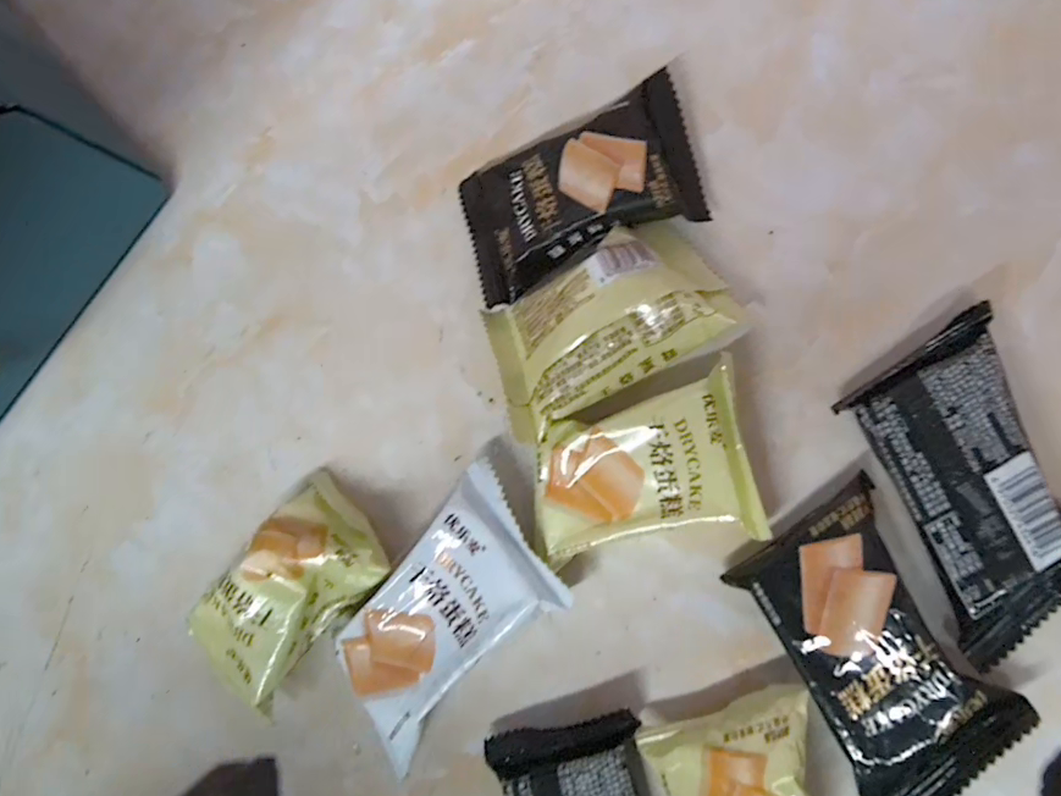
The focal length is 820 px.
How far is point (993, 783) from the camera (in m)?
0.232
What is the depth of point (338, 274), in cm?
33.0
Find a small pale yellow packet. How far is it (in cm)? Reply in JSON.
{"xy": [723, 761], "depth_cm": 23.1}
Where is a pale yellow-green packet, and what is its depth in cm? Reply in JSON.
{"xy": [308, 573], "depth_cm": 27.9}
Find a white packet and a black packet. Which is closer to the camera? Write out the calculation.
White packet: at (470, 578), depth ≈ 27.2 cm
Black packet: at (1024, 553), depth ≈ 22.2 cm
Compare the depths: 22.2 < 27.2
Closer: black packet
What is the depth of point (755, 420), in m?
0.272
